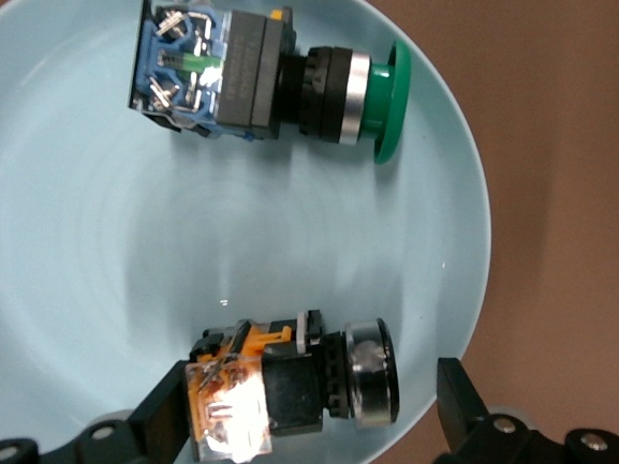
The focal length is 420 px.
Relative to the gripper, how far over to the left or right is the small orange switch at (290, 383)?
Left by 0.7 centimeters.
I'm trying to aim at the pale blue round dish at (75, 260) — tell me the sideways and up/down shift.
Left by 8.5 centimeters, then up by 4.6 centimeters.
